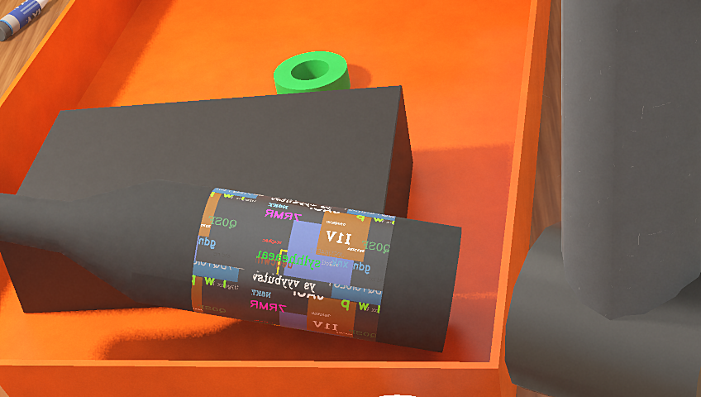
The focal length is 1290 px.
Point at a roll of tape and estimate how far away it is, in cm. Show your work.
Position in the image: (312, 73)
Edges: (273, 74), (347, 69)
Size in the image = √((347 - 273)² + (74 - 69)²) = 74 px
Physical size ≈ 6.2 cm
Distance = focal length · physical size / size in the image = 1290 · 6.2 / 74 = 108.1 cm
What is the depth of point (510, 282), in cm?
73.6
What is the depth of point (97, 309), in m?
0.87
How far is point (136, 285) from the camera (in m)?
0.76
